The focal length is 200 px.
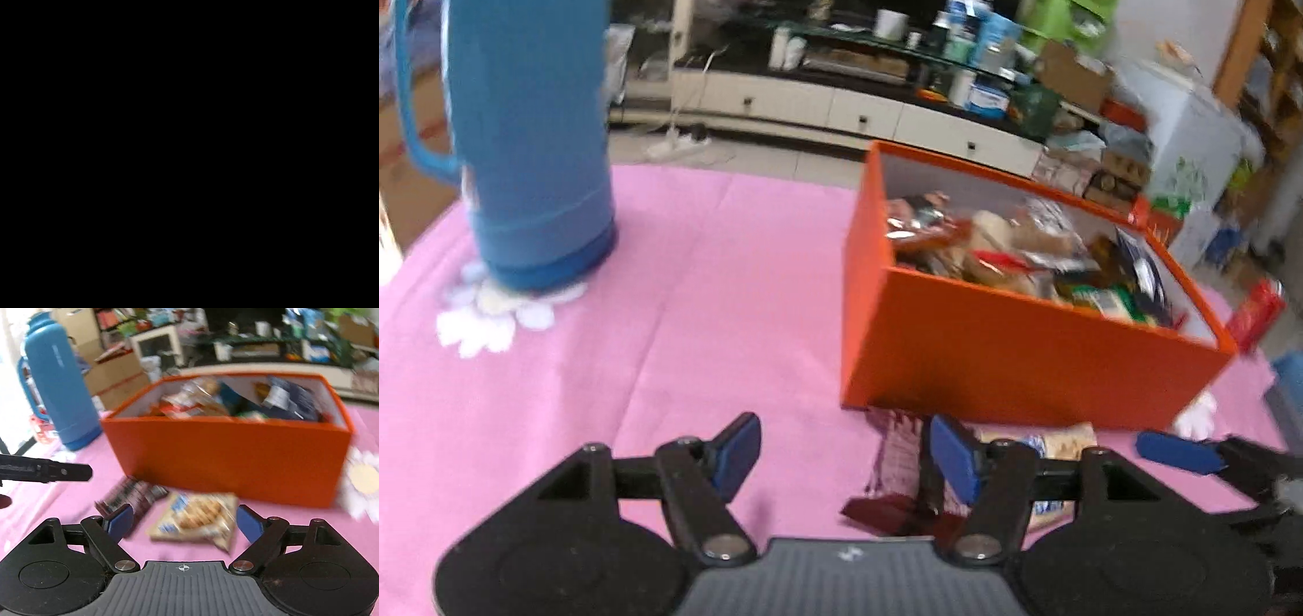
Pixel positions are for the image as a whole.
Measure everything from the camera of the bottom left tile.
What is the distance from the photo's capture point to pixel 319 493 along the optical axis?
0.17 metres

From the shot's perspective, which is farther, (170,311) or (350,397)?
(170,311)

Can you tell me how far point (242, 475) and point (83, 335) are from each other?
101.09 inches

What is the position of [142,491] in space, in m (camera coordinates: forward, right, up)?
(0.238, -0.057, -0.037)

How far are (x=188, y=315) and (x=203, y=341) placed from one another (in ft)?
1.46

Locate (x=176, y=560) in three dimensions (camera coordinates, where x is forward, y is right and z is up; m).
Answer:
(0.183, -0.013, -0.098)

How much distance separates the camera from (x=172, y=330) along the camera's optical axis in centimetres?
143.2

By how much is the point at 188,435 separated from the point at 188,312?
6.506 ft

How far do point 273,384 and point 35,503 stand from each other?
1.487ft

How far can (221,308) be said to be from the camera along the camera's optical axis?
1.34 meters

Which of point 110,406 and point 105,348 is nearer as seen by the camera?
point 110,406

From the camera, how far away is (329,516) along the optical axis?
0.574ft

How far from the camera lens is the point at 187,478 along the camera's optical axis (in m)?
0.24

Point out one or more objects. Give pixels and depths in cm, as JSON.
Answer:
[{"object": "dark wrapper", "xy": [129, 498], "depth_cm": 23.3}, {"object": "cracker packet", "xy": [198, 515], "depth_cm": 19.7}, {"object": "orange box", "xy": [225, 456], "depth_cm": 19.2}]

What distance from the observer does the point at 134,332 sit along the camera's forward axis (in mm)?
1654

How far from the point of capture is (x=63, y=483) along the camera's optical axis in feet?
1.11

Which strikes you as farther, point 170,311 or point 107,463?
point 170,311

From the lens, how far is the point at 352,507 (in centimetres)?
17.1
